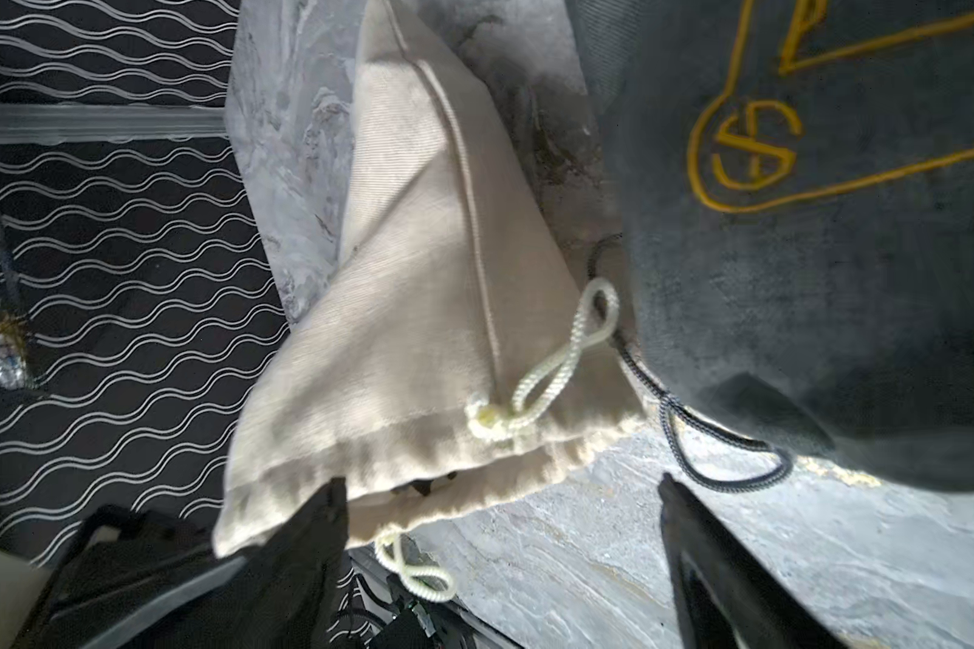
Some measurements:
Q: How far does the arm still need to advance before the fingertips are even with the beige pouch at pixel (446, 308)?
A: ~6.2 centimeters
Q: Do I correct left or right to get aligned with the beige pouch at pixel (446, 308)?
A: left
